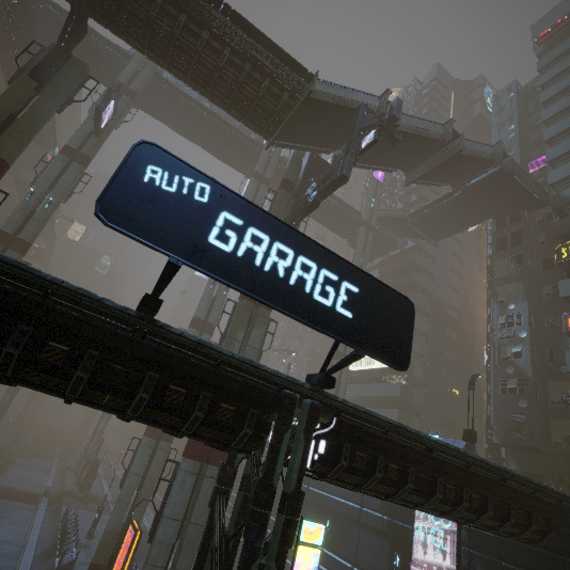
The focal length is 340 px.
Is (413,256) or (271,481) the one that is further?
(413,256)

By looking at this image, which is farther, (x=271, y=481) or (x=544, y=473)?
(x=544, y=473)

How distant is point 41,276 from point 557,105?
156 ft

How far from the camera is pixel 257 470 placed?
940 cm

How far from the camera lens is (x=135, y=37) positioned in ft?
60.9

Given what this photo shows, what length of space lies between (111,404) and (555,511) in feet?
56.2

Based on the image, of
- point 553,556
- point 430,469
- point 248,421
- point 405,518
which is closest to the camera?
point 248,421

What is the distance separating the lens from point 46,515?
3381cm

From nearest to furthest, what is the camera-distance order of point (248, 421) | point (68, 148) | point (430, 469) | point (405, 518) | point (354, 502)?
point (248, 421) → point (430, 469) → point (405, 518) → point (354, 502) → point (68, 148)

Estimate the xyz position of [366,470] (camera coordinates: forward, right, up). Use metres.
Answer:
(10.33, 2.45, -5.59)

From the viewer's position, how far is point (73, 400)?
729cm

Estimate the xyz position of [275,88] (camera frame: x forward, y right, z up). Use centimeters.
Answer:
(2019, -57, 1155)

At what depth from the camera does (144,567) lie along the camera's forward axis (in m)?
14.7

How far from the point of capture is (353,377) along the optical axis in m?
46.2

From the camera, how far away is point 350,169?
19480 millimetres

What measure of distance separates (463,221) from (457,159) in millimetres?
10431

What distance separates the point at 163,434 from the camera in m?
25.8

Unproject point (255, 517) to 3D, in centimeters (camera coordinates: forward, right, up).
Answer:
(835, -74, -574)

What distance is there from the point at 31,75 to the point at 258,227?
18745 millimetres

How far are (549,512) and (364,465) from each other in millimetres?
9738

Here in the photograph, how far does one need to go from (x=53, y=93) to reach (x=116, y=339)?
18.3m

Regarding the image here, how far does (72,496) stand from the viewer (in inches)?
1535
